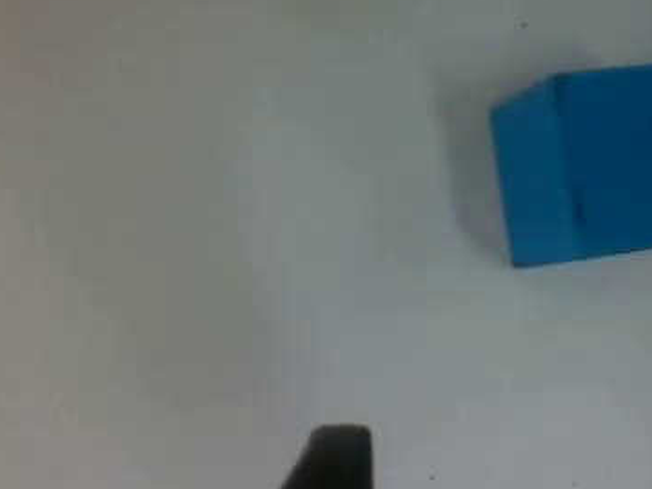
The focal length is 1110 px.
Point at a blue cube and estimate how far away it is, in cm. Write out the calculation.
Location: (612, 157)
Edges: (600, 72), (629, 251)
Apparent size = sqrt((629 - 600)^2 + (251 - 72)^2) = 181 px
Actual size: about 4.8 cm
Depth = focal length * actual size / apparent size = 1110 * 4.8 / 181 = 29.4 cm
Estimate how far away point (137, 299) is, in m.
0.301
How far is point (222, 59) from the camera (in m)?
0.317
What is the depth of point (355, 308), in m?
0.316
